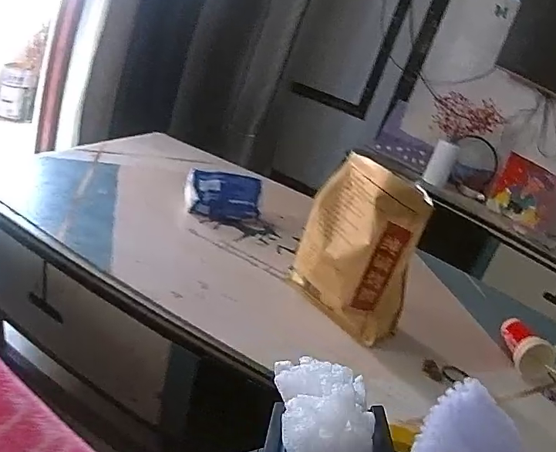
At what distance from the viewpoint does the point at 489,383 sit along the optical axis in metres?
0.708

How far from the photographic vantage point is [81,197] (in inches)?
35.27

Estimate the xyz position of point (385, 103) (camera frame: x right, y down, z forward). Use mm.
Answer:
(510, -609, 2230)

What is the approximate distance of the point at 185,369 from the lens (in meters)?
0.662

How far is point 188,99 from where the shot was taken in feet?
6.909

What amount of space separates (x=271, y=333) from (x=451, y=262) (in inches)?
53.31

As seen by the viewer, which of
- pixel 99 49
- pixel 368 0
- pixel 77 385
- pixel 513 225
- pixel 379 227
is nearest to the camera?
pixel 379 227

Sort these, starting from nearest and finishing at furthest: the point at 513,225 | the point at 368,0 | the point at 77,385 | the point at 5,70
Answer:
the point at 77,385 → the point at 513,225 → the point at 368,0 → the point at 5,70

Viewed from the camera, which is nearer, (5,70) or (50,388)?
(50,388)

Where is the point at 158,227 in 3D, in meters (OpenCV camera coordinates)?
(-0.224, -0.001, 0.871)

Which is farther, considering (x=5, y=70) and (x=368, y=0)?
(x=5, y=70)

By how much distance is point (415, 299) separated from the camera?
90.7 cm

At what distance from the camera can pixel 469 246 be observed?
1.783 metres

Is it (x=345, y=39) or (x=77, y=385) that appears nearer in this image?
(x=77, y=385)

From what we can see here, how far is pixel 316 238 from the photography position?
762 millimetres

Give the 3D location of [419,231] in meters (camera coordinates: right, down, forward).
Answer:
(0.202, 0.005, 0.659)

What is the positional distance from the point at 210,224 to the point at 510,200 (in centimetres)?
153.8

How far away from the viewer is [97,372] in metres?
0.786

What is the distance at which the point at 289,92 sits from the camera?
92.31 inches

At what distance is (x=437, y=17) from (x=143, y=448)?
2.116 m

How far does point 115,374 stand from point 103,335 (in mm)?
77

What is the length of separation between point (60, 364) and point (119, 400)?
156mm

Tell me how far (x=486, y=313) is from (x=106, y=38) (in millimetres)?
1526
